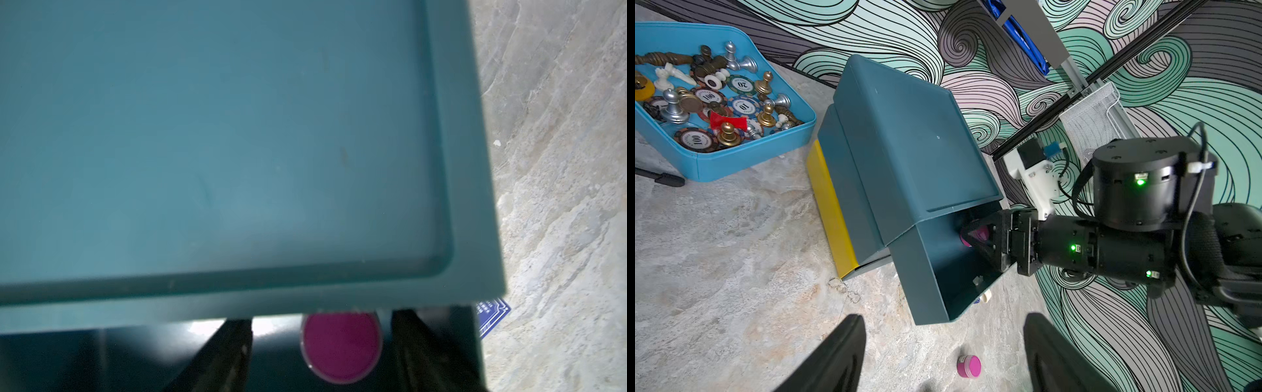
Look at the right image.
How far sideways must you move the gripper to be aligned with the magenta can located at (969, 366)? Round it. Don't use digits.
Answer: right four centimetres
The magenta can located at (969, 366) — depth? Round it. Don't use digits.
Answer: forty centimetres
